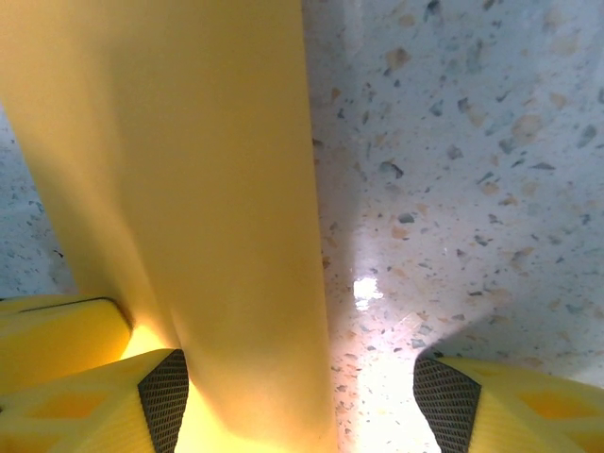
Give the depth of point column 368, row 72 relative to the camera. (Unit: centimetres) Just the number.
6.5
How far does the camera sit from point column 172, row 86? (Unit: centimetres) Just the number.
7.2
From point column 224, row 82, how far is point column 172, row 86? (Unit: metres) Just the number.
0.011
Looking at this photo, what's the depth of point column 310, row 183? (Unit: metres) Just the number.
0.076
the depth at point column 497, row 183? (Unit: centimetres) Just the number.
6.6
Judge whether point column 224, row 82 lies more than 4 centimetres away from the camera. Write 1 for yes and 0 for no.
1
